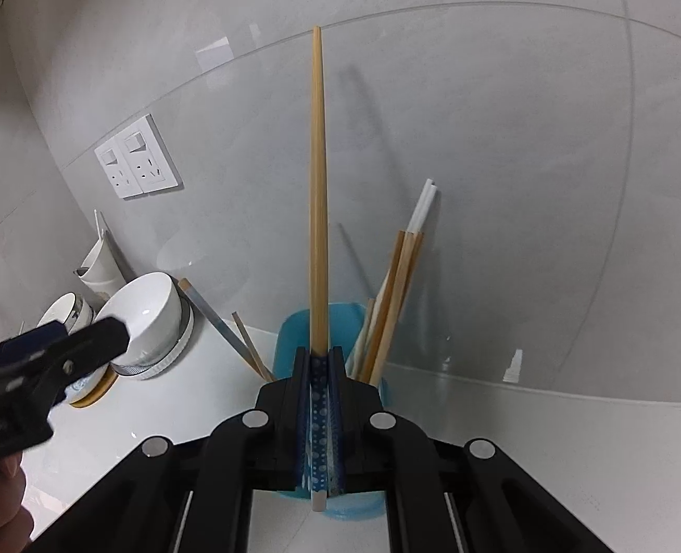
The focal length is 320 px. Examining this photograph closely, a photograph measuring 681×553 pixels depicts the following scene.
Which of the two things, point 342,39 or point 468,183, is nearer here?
point 342,39

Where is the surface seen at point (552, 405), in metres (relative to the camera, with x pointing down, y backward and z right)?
(0.133, -0.264, 0.225)

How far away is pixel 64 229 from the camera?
0.46m

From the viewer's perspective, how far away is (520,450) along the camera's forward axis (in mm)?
244

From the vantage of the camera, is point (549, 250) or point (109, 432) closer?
point (549, 250)

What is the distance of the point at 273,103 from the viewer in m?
0.20

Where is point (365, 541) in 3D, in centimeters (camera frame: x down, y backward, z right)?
(23.8, -21.7, 2.7)

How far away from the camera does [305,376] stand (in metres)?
0.10

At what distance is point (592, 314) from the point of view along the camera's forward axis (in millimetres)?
194

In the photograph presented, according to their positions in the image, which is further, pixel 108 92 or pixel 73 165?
pixel 73 165

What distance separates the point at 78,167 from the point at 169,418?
0.43 meters

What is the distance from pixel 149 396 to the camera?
400mm

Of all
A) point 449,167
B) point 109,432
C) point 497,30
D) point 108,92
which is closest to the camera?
point 497,30

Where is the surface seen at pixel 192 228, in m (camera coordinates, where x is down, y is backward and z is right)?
(-0.058, -0.348, -0.174)

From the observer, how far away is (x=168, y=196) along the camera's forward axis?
12.84 inches

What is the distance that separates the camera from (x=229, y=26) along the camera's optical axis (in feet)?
0.53

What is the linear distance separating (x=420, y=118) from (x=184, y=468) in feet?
0.64

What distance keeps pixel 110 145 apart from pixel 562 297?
1.625 ft

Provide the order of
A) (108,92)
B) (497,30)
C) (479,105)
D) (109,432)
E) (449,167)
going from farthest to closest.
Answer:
1. (109,432)
2. (108,92)
3. (449,167)
4. (479,105)
5. (497,30)

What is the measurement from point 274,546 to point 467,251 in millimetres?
315

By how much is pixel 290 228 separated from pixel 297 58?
0.483 ft

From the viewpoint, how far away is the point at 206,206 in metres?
0.31

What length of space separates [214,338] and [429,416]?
1.099 ft
